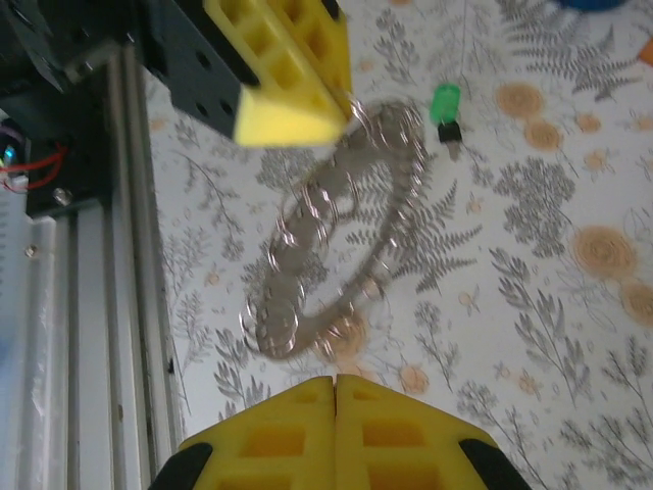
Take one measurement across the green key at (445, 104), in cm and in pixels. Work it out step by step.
Real size: about 2.1 cm
Edges: (432, 102), (457, 106)
Size in pixels = sqrt((457 - 432)^2 + (106 - 102)^2) = 25 px
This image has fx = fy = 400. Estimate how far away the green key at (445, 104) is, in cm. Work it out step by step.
Distance from the camera = focal length * real size / size in pixels = 400 * 2.1 / 25 = 33.6 cm
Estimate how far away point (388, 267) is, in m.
0.287
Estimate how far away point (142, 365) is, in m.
0.280
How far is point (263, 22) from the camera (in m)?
0.123
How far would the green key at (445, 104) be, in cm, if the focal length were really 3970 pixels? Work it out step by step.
Distance from the camera = focal length * real size / size in pixels = 3970 * 2.1 / 25 = 333.5 cm
